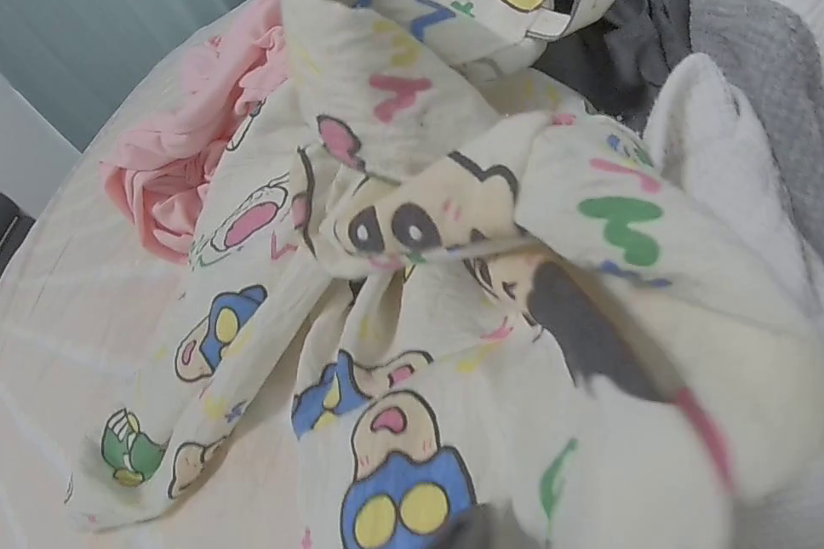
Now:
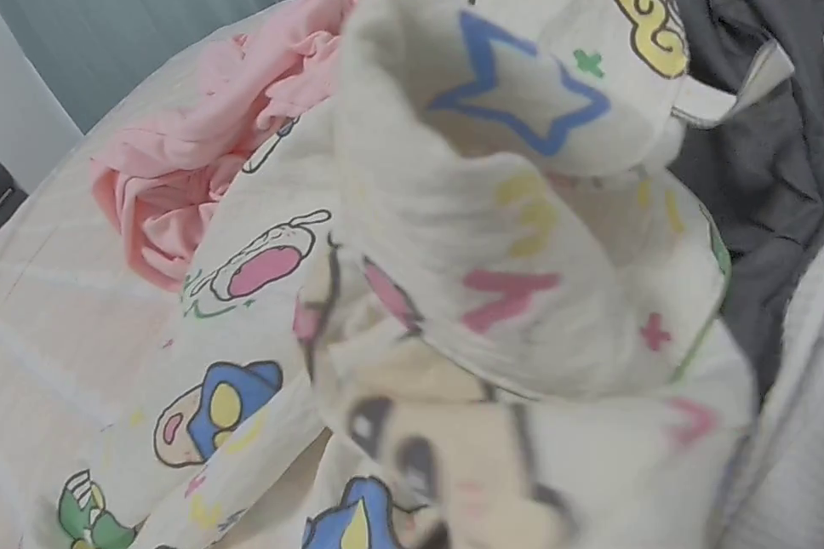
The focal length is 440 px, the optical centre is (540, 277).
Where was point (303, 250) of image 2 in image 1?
[279, 202]
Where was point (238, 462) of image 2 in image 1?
[238, 359]
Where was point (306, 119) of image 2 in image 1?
[272, 99]
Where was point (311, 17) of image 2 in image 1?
[267, 15]
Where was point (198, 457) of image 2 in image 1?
[209, 369]
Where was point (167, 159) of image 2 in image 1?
[165, 152]
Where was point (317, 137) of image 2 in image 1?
[283, 113]
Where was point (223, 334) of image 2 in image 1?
[221, 273]
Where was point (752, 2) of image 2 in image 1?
out of view
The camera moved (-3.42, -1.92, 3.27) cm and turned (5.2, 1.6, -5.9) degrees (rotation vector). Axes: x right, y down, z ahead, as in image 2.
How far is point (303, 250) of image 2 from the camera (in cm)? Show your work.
Same point in image 1: (279, 202)
Lens distortion: too large to triangulate
Estimated depth ~ 14.2 cm
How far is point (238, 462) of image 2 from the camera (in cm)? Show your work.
Same point in image 1: (238, 359)
Lens distortion: too large to triangulate
Estimated depth ~ 10.5 cm
